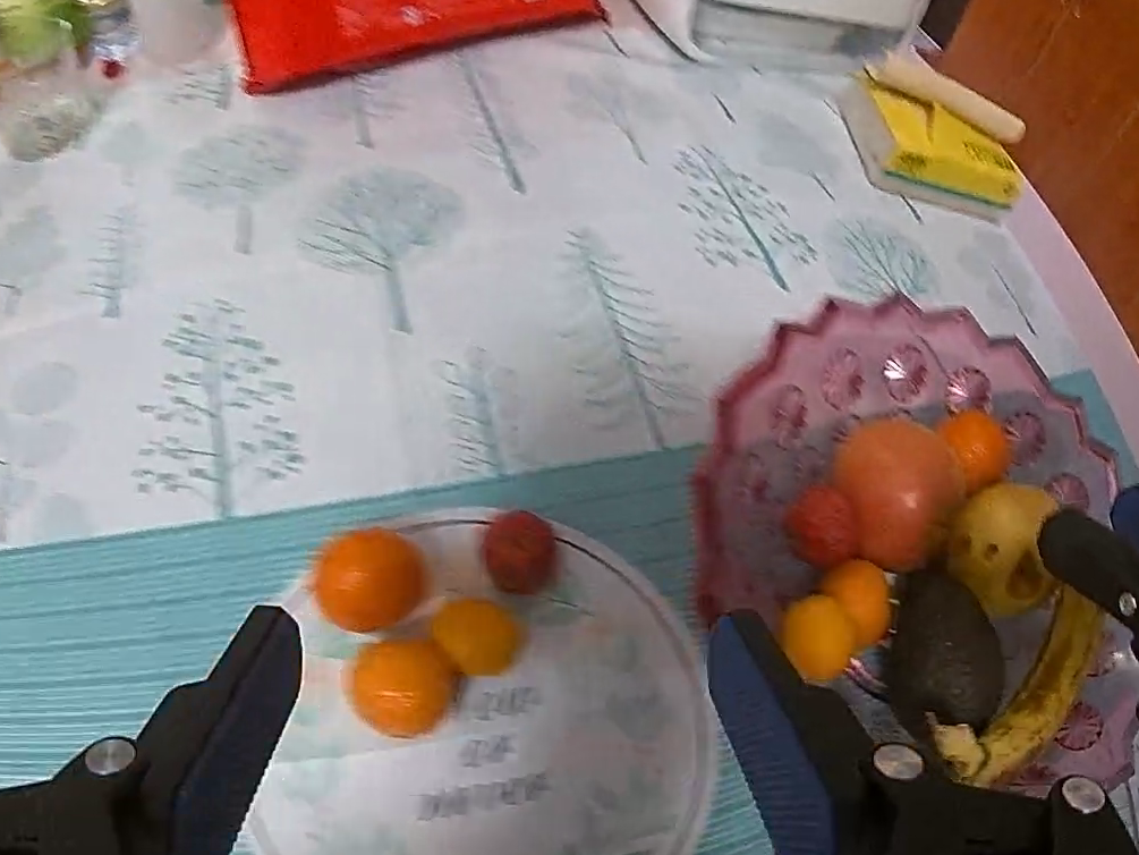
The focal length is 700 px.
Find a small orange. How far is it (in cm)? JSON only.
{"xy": [371, 574], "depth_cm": 25.7}
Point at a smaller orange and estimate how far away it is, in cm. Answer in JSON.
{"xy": [982, 446], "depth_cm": 27.8}
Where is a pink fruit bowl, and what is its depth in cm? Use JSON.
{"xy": [886, 360], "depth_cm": 31.0}
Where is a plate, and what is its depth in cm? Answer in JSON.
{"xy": [496, 845], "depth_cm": 24.7}
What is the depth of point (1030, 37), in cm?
130.2
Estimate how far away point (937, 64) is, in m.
1.741
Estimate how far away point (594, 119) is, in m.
0.451
